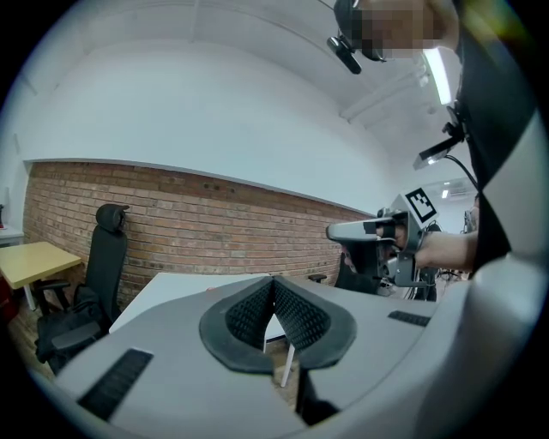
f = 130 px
Which is farther away in this picture, the surface at (323, 130) or the surface at (369, 144)?
Answer: surface at (369, 144)
What distance is there between the surface at (369, 144) and the surface at (262, 224), in centimetres? Digits only.
Answer: 246.7
Estimate the distance between the camera and the surface at (235, 145). Use centimetres. Digits only.
Answer: 79.0
What's the range from the camera to the surface at (242, 218), in centimetres? Digits only.
Answer: 94.3
